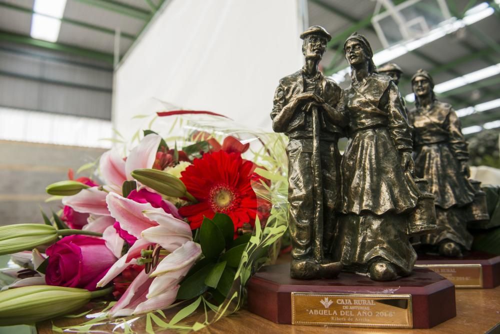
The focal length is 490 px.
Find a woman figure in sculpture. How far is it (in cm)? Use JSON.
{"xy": [374, 175], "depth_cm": 54.2}
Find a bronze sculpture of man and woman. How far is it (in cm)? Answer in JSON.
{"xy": [351, 182], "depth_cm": 55.3}
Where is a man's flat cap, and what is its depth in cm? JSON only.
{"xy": [316, 32], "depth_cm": 55.7}
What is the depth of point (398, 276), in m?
0.51
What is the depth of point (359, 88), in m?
0.57
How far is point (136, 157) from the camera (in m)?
0.54
